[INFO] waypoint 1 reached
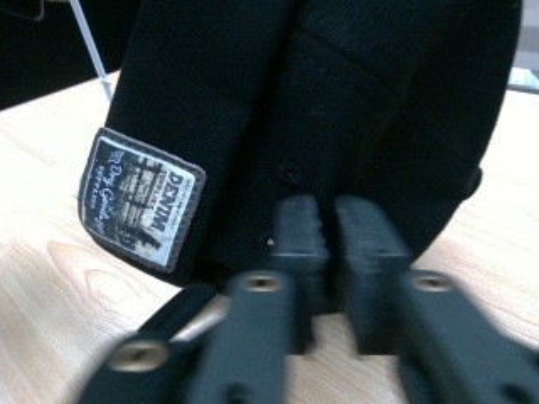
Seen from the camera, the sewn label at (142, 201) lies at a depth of 119 mm.
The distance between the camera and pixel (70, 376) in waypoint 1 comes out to 205 mm.
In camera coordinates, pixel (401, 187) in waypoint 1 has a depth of 144 mm.
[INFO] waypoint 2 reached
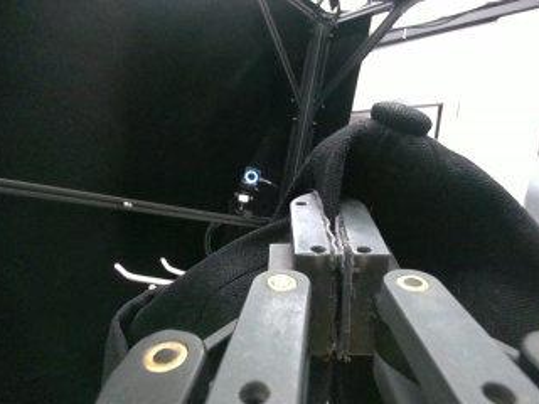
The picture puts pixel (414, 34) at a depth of 2360 mm.
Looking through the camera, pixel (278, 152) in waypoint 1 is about 114 mm away.
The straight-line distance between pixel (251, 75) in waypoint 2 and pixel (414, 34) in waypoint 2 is 1459 mm.
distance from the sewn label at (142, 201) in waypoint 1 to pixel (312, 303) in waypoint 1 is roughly 68 mm
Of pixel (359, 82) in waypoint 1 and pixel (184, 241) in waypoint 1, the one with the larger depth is pixel (184, 241) in waypoint 1.
